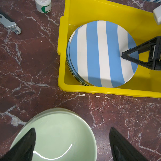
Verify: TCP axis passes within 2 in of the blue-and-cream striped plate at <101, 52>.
No.
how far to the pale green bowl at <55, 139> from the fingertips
Around 15.0 cm.
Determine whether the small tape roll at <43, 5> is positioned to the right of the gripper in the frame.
No.
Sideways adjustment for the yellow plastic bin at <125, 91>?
12.5 cm right.
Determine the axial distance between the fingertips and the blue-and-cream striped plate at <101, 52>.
Around 21.1 cm.
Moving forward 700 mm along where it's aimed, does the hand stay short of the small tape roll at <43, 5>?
No.
